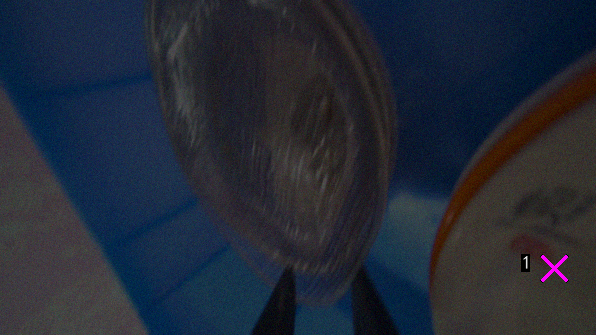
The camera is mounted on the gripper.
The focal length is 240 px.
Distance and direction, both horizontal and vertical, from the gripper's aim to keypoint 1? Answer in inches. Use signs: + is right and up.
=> 2.2, 1.5
